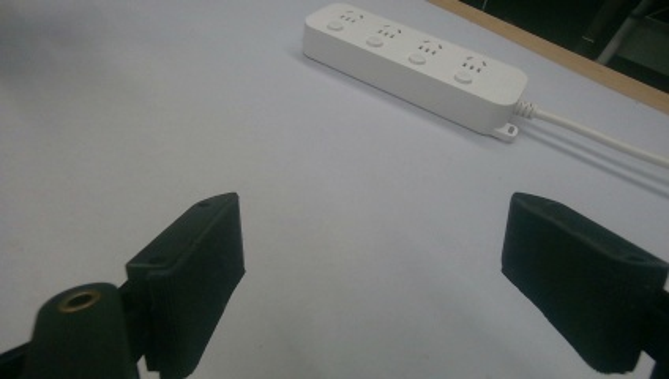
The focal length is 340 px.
Along the viewing direction, how far away is the power strip? Reply in plain English.
26.9cm from the camera.
What's the biggest dimension of the power strip? Reply in plain English.
Estimated 18.8cm.
